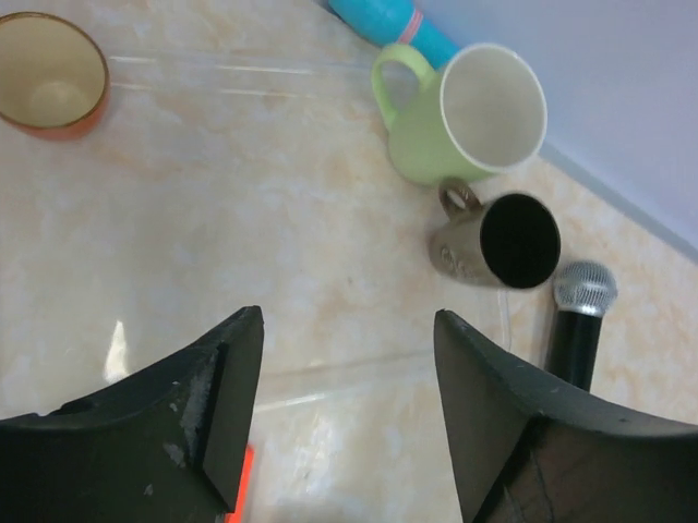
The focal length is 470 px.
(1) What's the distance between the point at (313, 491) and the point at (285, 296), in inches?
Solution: Around 5.6 inches.
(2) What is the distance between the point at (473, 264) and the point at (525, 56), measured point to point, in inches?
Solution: Around 7.4 inches.
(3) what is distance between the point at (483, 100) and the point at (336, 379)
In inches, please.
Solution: Around 9.0 inches.
